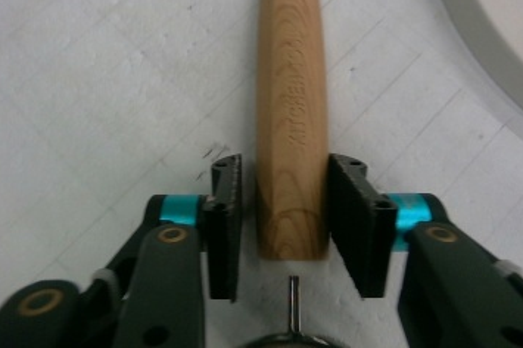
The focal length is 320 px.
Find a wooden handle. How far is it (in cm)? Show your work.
Location: (292, 115)
Edges: (257, 126), (326, 126)
Size in pixels = 326 - 257 = 69 px
Real size: about 2.2 cm
Distance = focal length * real size / size in pixels = 320 * 2.2 / 69 = 10.2 cm
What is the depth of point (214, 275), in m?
0.071
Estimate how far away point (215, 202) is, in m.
0.070
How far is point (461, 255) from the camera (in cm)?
6.1
